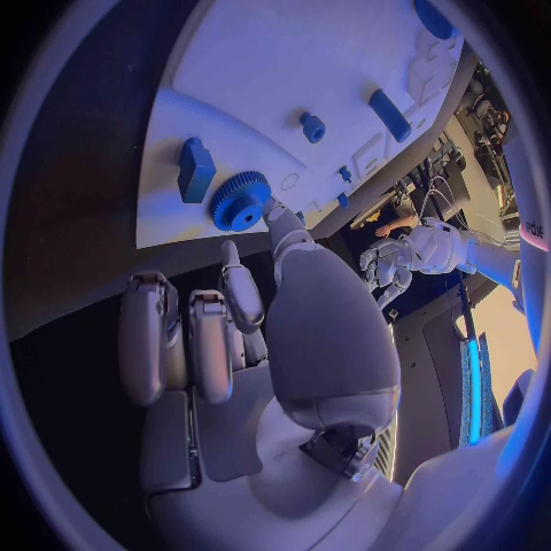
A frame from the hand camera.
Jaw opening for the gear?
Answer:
5.7 cm
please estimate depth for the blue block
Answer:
6.2 cm
